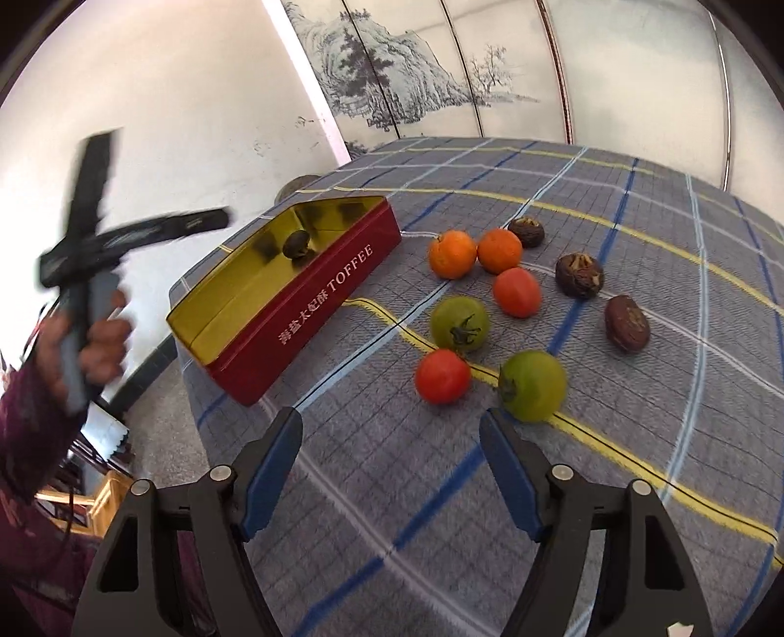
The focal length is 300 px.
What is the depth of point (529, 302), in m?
0.176
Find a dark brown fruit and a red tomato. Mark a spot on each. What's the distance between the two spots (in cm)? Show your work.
Dark brown fruit: pixel (627, 326), depth ≈ 13.4 cm
Red tomato: pixel (442, 379), depth ≈ 15.3 cm
Gap in the image plane ≈ 11.3 cm
Depth gap = 15.3 - 13.4 = 1.9 cm
Distance = sqrt(gap in the image plane^2 + depth gap^2) = sqrt(11.3^2 + 1.9^2) = 11.5 cm
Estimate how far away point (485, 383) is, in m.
0.168
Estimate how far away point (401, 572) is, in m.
0.109
